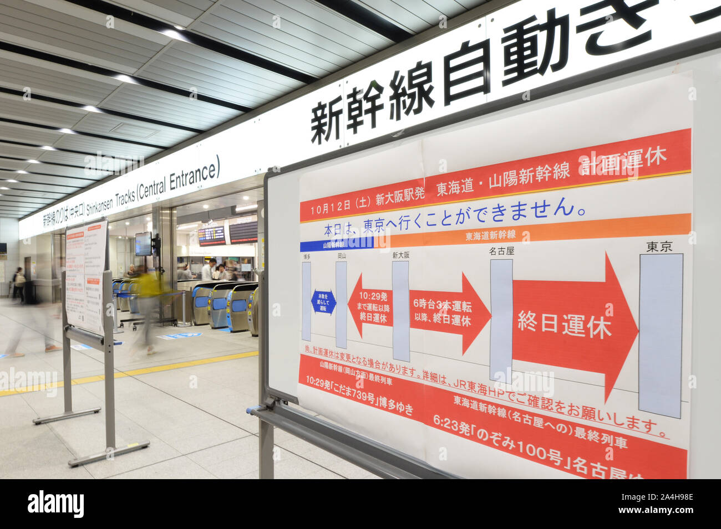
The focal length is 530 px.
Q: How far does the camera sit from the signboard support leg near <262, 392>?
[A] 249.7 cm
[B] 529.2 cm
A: A
